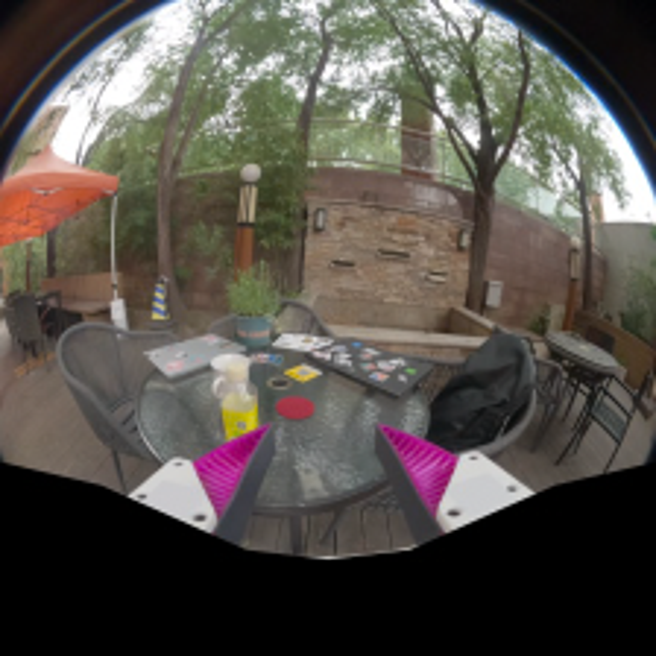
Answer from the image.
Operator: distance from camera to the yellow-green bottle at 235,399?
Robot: 377 millimetres
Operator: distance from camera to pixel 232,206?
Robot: 2982 millimetres
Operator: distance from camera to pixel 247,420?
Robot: 377 millimetres
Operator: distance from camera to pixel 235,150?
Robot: 2689 millimetres
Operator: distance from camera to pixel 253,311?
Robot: 876 millimetres
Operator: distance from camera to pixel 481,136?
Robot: 2399 millimetres
